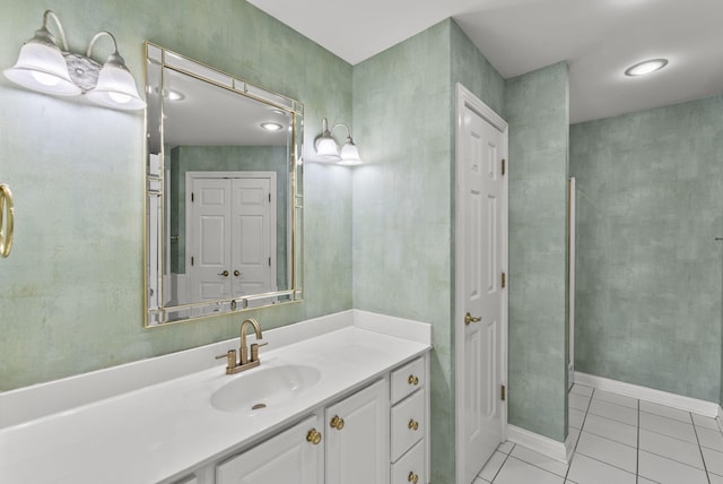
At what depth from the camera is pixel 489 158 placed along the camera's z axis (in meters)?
2.09

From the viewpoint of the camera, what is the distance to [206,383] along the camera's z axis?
1.25m

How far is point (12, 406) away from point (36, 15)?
3.91 feet

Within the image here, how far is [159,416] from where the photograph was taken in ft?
3.32

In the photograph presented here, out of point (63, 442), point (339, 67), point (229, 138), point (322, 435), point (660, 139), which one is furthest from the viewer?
point (660, 139)

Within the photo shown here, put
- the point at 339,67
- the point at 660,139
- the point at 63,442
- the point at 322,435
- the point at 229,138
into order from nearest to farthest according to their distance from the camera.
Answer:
the point at 63,442 → the point at 322,435 → the point at 229,138 → the point at 339,67 → the point at 660,139

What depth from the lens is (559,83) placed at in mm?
2064

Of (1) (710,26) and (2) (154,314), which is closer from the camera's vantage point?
(2) (154,314)

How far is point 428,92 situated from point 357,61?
61 cm

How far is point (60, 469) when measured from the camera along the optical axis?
30.0 inches

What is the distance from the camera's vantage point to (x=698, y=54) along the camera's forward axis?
1993mm

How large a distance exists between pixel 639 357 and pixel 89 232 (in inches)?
155

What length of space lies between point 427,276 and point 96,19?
1.69 meters

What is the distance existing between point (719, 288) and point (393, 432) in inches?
114

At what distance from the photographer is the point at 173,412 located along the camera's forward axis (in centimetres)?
104

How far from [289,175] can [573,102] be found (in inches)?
98.1

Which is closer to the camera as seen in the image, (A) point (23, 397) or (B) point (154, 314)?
(A) point (23, 397)

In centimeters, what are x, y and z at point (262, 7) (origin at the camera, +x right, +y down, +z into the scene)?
(-48, -113, 157)

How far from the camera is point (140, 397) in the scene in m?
1.14

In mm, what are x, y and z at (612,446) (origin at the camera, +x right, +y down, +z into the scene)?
(1693, 1373, 2193)

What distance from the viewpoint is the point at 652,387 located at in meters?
2.81

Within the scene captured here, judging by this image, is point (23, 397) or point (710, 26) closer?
point (23, 397)

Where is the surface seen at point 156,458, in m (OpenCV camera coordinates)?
(-0.51, 0.54, 0.81)
